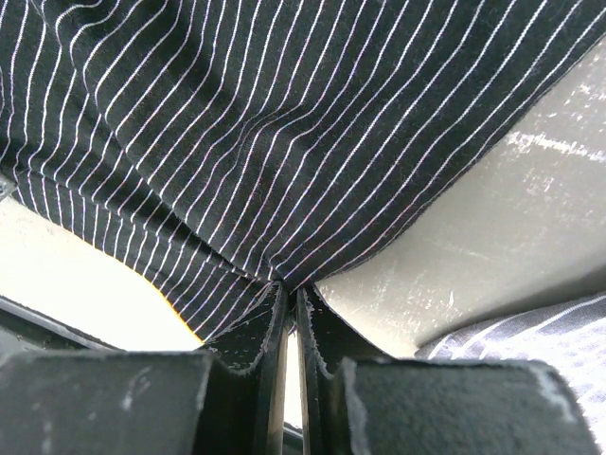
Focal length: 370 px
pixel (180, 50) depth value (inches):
4.3
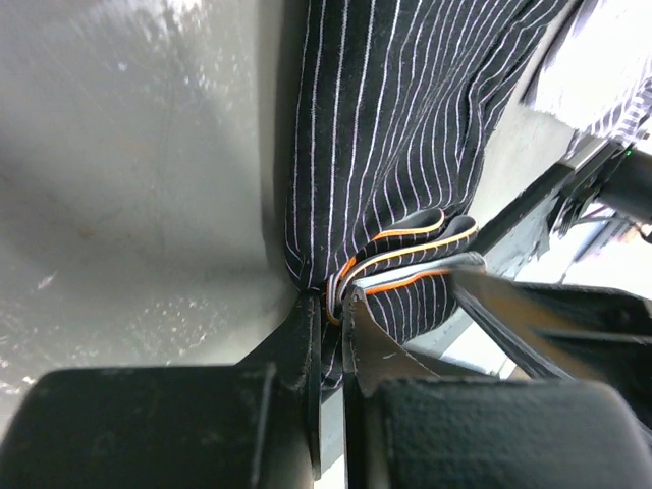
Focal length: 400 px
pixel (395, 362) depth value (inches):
3.2
